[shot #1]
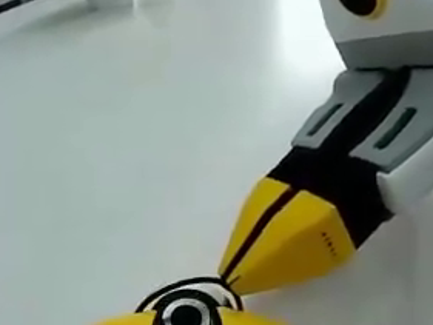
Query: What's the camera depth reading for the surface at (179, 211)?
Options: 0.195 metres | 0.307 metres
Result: 0.195 metres
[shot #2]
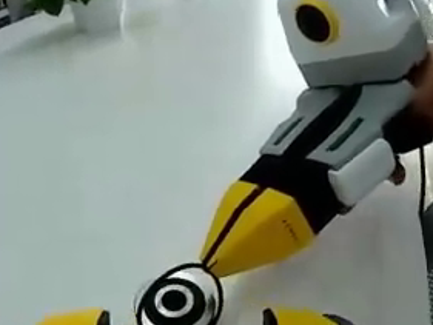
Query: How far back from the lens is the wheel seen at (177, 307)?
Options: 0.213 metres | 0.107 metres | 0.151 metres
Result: 0.151 metres
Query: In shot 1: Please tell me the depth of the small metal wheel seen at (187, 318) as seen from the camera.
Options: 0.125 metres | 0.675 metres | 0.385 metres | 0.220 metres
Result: 0.125 metres
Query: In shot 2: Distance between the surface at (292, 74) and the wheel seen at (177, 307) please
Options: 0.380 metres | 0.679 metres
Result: 0.380 metres
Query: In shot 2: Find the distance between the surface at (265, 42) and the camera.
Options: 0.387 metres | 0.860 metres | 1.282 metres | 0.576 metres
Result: 0.576 metres
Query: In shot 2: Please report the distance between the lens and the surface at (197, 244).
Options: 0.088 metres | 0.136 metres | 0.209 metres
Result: 0.209 metres
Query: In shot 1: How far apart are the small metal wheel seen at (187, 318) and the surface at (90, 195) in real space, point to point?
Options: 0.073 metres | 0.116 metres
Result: 0.116 metres
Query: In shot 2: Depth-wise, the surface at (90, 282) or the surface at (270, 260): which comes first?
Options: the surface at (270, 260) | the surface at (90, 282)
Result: the surface at (270, 260)
